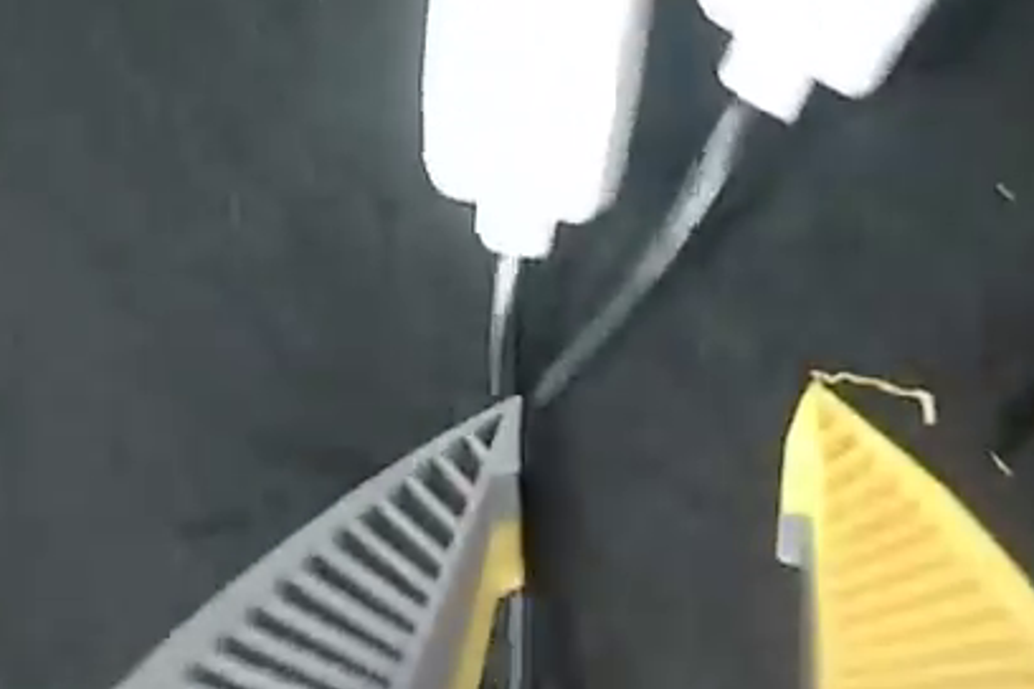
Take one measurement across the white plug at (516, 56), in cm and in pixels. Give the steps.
Real size: about 3.3 cm
Edge pixels: (426, 48), (641, 68)
Apparent size = sqrt((641 - 426)^2 + (68 - 48)^2) = 216 px
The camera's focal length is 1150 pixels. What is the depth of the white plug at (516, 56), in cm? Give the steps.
Distance = focal length * real size / apparent size = 1150 * 3.3 / 216 = 17.6 cm
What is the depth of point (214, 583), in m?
0.221
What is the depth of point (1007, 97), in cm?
16.9
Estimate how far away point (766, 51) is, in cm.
16.0
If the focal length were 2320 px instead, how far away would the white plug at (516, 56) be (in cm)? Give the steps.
Distance = focal length * real size / apparent size = 2320 * 3.3 / 216 = 35.4 cm
